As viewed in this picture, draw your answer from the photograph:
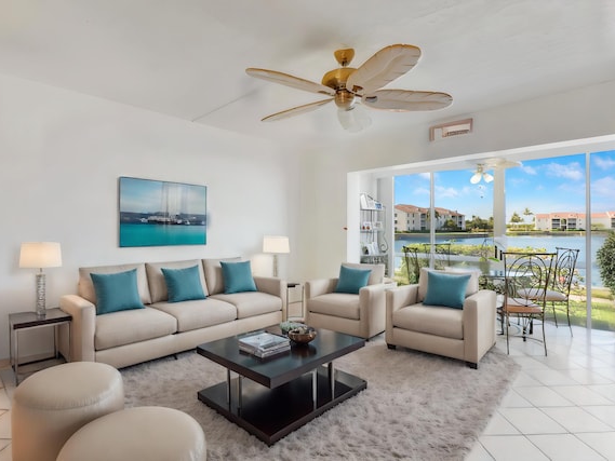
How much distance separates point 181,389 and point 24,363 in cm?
177

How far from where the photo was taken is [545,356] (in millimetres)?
3629

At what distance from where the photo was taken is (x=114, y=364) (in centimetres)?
313

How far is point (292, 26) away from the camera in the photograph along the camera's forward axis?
8.39 ft

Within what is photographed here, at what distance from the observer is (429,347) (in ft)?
11.5

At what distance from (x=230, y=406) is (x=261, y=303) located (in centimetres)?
190

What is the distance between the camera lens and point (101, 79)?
345 cm

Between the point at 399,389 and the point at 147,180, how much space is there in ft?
11.9

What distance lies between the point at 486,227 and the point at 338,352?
422 centimetres

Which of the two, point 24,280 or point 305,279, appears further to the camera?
point 305,279

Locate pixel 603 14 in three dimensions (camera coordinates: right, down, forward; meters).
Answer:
(2.02, -1.48, 2.43)

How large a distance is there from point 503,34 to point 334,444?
3095mm

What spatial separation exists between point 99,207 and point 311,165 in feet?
11.3

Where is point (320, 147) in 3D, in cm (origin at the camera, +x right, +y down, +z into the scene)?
(22, -144, 614)

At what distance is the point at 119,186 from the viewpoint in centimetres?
415

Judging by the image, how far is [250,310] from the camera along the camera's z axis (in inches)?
166

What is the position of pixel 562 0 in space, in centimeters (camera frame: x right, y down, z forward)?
(164, -148, 229)

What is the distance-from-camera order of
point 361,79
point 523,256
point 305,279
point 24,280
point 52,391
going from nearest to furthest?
point 52,391
point 361,79
point 24,280
point 523,256
point 305,279

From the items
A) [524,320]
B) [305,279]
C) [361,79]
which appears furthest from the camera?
[305,279]

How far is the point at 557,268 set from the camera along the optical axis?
4676 mm

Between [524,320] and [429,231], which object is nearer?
[524,320]

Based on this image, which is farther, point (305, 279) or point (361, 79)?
point (305, 279)

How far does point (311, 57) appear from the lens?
119 inches
